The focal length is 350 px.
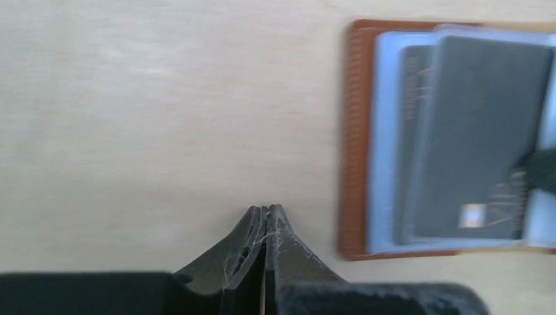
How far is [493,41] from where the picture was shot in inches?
5.32

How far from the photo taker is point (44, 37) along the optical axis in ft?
0.444

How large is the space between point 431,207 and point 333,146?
5.0 centimetres

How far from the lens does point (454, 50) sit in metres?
0.136

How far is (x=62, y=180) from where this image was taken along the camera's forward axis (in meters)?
0.146

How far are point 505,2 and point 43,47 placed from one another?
0.192m

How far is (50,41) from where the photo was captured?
136mm

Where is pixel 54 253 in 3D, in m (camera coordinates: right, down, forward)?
(-0.097, 0.042, 0.151)

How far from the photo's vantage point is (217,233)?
0.154 m

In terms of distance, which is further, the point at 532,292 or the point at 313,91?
the point at 532,292

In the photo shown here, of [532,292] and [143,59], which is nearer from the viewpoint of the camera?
[143,59]

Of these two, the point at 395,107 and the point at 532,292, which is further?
the point at 532,292

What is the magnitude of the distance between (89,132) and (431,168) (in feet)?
0.472

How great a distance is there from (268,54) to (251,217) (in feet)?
0.218

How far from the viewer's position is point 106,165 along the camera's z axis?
146 mm

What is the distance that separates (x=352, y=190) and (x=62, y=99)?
0.127 m

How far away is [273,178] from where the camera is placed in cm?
15.2

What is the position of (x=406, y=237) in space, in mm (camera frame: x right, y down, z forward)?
(57, 35, 152)

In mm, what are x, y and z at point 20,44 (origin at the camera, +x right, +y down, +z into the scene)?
(-101, -44, 135)

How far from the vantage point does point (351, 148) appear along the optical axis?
150mm

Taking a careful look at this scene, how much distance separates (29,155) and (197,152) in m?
0.069
